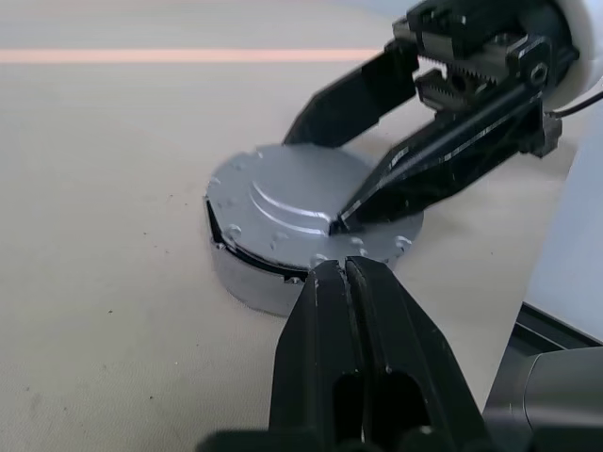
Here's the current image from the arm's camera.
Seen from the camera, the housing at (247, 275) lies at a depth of 13cm.
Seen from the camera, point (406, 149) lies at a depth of 12cm.
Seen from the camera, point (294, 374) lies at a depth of 6cm.
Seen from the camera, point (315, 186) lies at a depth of 15cm.
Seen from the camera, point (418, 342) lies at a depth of 6cm.
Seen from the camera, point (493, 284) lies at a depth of 18cm.
